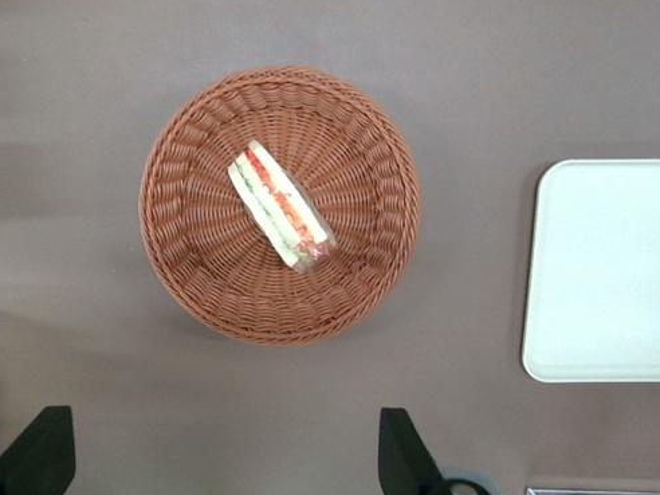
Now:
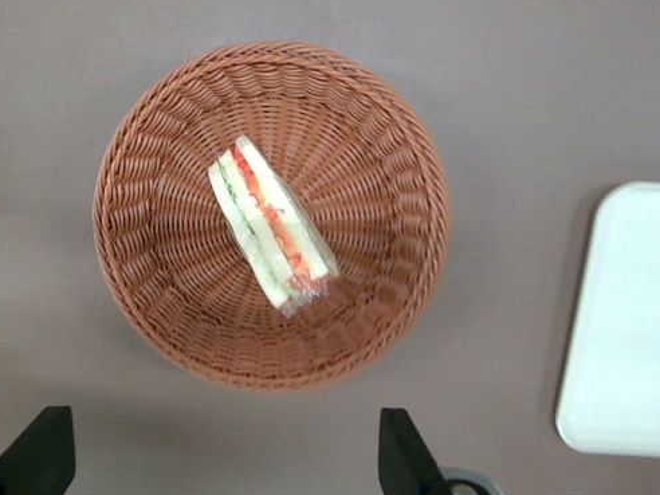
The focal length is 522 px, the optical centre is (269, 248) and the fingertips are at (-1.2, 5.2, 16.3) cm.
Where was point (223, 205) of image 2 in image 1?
[242, 195]
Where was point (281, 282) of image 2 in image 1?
[292, 247]
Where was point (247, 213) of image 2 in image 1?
[262, 199]
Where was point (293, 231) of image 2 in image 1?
[299, 209]
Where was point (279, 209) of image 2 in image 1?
[287, 194]
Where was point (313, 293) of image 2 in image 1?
[318, 253]
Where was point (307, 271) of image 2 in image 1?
[312, 237]
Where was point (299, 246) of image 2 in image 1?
[305, 219]
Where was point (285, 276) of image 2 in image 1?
[295, 242]
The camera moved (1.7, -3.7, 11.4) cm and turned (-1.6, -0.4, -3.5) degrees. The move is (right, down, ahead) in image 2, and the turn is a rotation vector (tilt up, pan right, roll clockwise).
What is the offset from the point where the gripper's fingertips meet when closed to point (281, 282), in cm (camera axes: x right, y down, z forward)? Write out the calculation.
In image 1: (292, 247)
Lens distortion: small
Without the rotation = (292, 247) rotated by (1.6, 0.4, 3.5) degrees = (296, 234)
Disparity in y = 234 - 282 = -48 px
Pixels from centre = 234 - 248 = -14 px
Depth = (focal length · move down - pixels from centre · move ahead) / disparity = (522 · (-3.7) - (-14) · 11.4) / (-48) = (-1931.4 - (-159.6)) / (-48) = -1771.8 / (-48) = 36.9 cm
Right of the camera = (x - centre x) · depth / focal length = (281 - 269) · 36.9 / 522 = 0.8 cm
Down from the camera = (y - centre y) · depth / focal length = (282 - 248) · 36.9 / 522 = 2.4 cm
Offset = (right, down, depth) - fingertips = (0.8, 2.4, 36.9) - (-1.2, 5.2, 16.3) = (2.0, -2.8, 20.6) cm
Is that point where the fingertips would close? no
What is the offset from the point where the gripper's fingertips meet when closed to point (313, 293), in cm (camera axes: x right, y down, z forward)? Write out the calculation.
In image 1: (318, 253)
Lens distortion: small
Without the rotation = (318, 253) rotated by (1.6, 0.4, 3.5) degrees = (322, 242)
Disparity in y = 242 - 293 = -51 px
Pixels from centre = 242 - 248 = -6 px
Depth = (focal length · move down - pixels from centre · move ahead) / disparity = (522 · (-3.7) - (-6) · 11.4) / (-51) = (-1931.4 - (-68.4)) / (-51) = -1863 / (-51) = 36.5 cm
Right of the camera = (x - centre x) · depth / focal length = (313 - 269) · 36.5 / 522 = 3.1 cm
Down from the camera = (y - centre y) · depth / focal length = (293 - 248) · 36.5 / 522 = 3.1 cm
Offset = (right, down, depth) - fingertips = (3.1, 3.1, 36.5) - (-1.2, 5.2, 16.3) = (4.3, -2.1, 20.2) cm
Is that point where the fingertips would close? no
